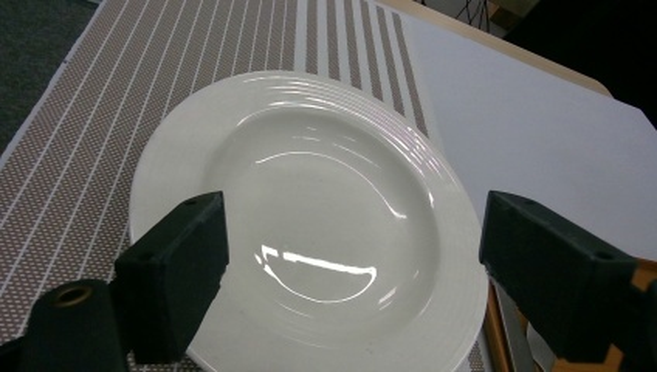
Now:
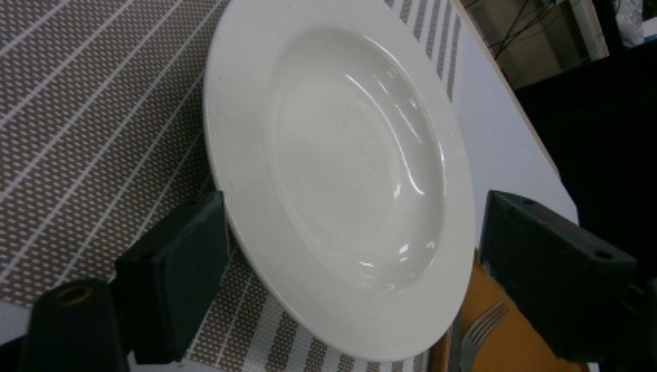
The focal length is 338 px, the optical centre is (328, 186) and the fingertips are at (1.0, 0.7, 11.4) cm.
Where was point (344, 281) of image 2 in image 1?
[336, 348]
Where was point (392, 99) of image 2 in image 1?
[339, 145]
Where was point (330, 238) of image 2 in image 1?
[317, 307]
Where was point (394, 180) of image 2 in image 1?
[370, 214]
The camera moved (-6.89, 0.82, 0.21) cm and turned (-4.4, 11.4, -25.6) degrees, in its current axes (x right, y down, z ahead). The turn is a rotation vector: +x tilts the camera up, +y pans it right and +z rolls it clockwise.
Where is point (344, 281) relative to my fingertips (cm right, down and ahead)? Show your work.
In image 1: (336, 348)
Lens distortion: small
Corrected for the turn = (336, 348) rotated by (4.4, -11.4, 25.6) degrees = (205, 296)
Parallax in x = 205 − 344 = -139 px
Pixels from centre = 205 − 328 = -123 px
Depth = (focal length × move right − pixels from centre × move ahead) / parallax = (338 × (-6.89) − (-123) × 0.21) / (-139) = (-2328.82 − (-25.83)) / (-139) = -2302.99 / (-139) = 16.6 cm
Right of the camera = (x − centre x) × depth / focal length = (344 − 328) × 16.6 / 338 = 0.8 cm
Down from the camera = (y − centre y) × depth / focal length = (281 − 186) × 16.6 / 338 = 4.7 cm
From the fingertips = (right, down, depth) − fingertips = (0.8, 4.7, 16.6) − (1.0, 0.7, 11.4) = (-0.2, 4.0, 5.2) cm
Between the fingers? no
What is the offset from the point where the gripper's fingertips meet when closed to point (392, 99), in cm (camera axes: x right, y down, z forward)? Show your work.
In image 1: (339, 145)
Lens distortion: small
Corrected for the turn = (339, 145) rotated by (4.4, -11.4, 25.6) degrees = (296, 113)
Parallax in x = 296 − 392 = -96 px
Pixels from centre = 296 − 328 = -32 px
Depth = (focal length × move right − pixels from centre × move ahead) / parallax = (338 × (-6.89) − (-32) × 0.21) / (-96) = (-2328.82 − (-6.72)) / (-96) = -2322.1 / (-96) = 24.2 cm
Right of the camera = (x − centre x) × depth / focal length = (392 − 328) × 24.2 / 338 = 4.6 cm
Down from the camera = (y − centre y) × depth / focal length = (99 − 186) × 24.2 / 338 = -6.2 cm
From the fingertips = (right, down, depth) − fingertips = (4.6, -6.2, 24.2) − (1.0, 0.7, 11.4) = (3.6, -6.9, 12.8) cm
Between the fingers? no
